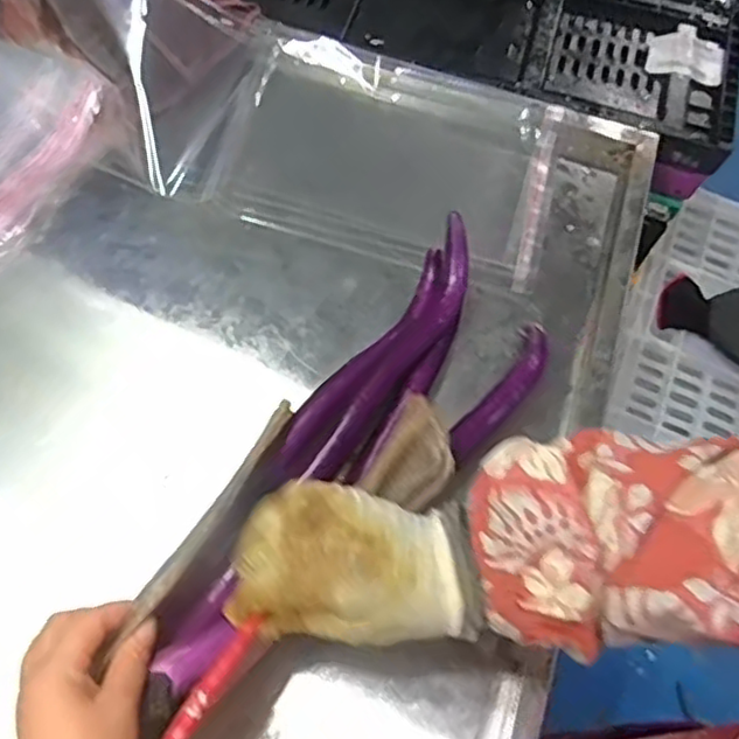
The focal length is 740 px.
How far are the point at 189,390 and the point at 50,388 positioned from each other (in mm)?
109

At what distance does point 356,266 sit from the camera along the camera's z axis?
63.5 cm

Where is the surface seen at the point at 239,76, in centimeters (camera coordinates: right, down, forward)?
(-12.5, -28.1, 68.9)

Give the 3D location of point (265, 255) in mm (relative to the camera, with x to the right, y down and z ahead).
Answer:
(-90, -98, 625)

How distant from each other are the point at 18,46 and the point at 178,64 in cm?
16.2

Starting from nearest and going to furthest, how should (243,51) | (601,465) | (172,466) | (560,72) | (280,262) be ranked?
(601,465) → (172,466) → (280,262) → (243,51) → (560,72)

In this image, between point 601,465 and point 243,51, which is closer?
point 601,465

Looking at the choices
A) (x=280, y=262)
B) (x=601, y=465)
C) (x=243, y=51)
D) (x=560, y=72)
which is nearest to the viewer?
(x=601, y=465)

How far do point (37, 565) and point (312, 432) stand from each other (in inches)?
8.51

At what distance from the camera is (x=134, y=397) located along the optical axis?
57.0cm

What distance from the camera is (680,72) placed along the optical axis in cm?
77.8

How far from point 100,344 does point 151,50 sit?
0.280 metres

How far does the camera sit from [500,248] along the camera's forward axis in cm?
66.2

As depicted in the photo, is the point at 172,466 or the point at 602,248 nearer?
the point at 172,466

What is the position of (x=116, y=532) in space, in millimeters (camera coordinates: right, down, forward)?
(-187, 120, 535)

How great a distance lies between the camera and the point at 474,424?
561mm

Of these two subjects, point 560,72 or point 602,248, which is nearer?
point 602,248

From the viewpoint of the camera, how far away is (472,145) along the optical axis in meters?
0.694

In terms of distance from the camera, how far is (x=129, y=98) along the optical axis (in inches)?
25.63

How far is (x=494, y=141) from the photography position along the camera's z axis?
27.38 inches

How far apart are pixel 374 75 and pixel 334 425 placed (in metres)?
0.369

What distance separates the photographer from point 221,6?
68.4 centimetres

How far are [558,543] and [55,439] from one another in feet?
1.225
